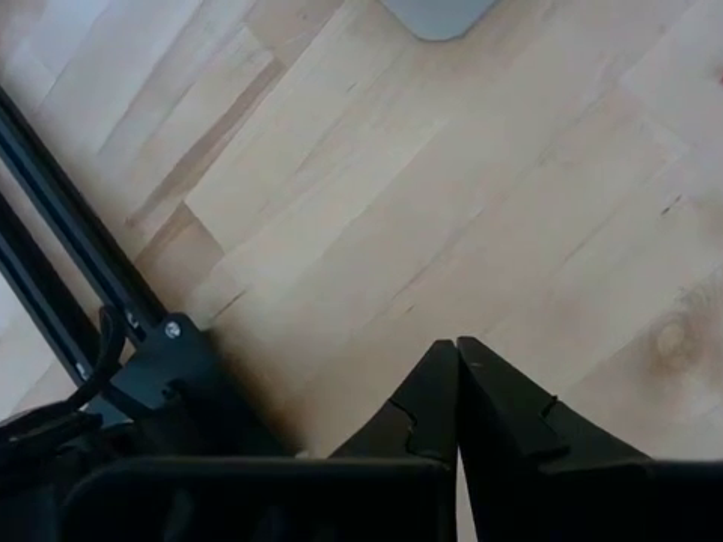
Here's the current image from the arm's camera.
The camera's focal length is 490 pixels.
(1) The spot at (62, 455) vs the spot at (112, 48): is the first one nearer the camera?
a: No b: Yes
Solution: b
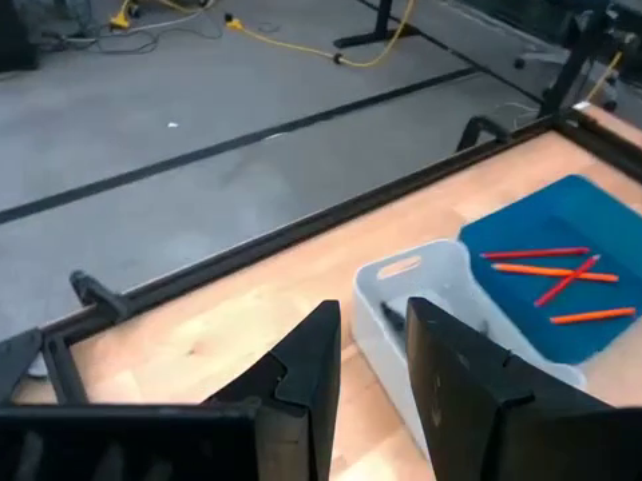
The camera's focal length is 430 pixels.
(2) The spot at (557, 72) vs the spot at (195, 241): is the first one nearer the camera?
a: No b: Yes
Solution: a
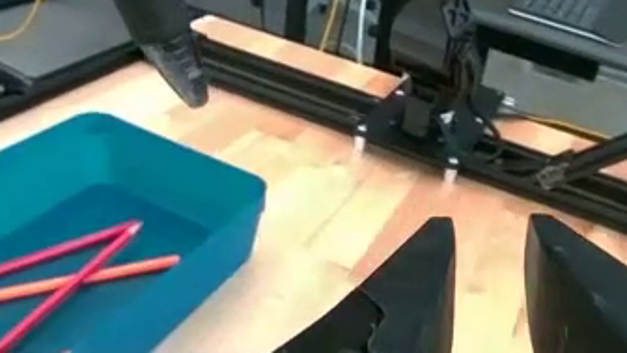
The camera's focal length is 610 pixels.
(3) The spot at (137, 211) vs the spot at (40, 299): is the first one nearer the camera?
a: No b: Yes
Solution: a
